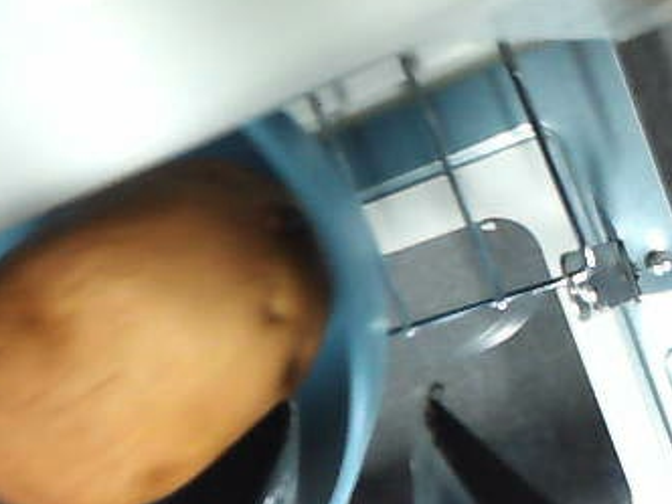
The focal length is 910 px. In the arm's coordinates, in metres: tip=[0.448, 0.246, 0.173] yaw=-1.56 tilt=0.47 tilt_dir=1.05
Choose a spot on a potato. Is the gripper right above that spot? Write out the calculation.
Potato: at (122, 349)
Going straight down, the gripper lands at: (543, 287)
Gap right in the picture ≈ -0.042 m
Gap up in the picture ≈ 0.007 m, after correcting for the viewing angle (in raw pixels, the point is below the landing spot)
Picture right, in the arm's axes = (cos(yaw), sin(yaw)) = (cos(-1.56), sin(-1.56)) = (0.011, -1.000)
Picture up, in the arm's axes = (-sin(yaw), cos(yaw)) = (1.000, 0.011)
Move = gap right × picture right + gap up × picture up = -0.042 × (0.011, -1.000) + 0.007 × (1.000, 0.011) = (0.007, 0.042) m
Target = tip + move = (0.448, 0.246) + (0.007, 0.042) = (0.455, 0.288) m
Distance to move = √(0.007² + 0.042²) = 0.043 m
Lined up (within 0.02 m)? 0.043 ≥ 0.02, so no
